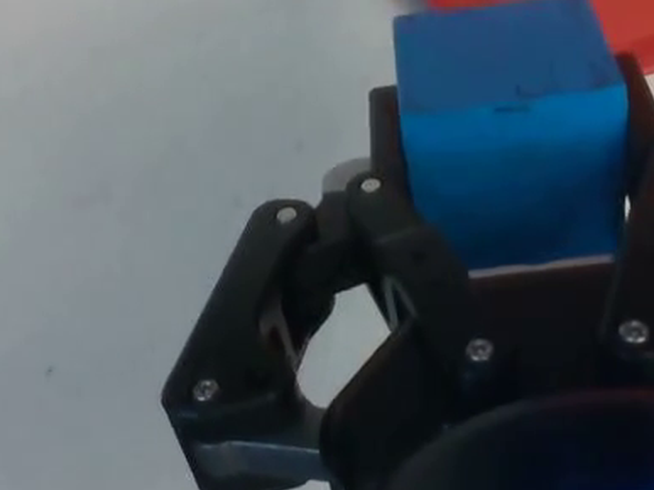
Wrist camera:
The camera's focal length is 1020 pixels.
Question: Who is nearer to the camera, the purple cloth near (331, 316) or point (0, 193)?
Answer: purple cloth not found

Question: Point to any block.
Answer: (509, 124)

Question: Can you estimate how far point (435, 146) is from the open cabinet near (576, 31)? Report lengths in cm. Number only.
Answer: not in view

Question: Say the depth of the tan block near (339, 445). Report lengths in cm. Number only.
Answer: no tan block visible

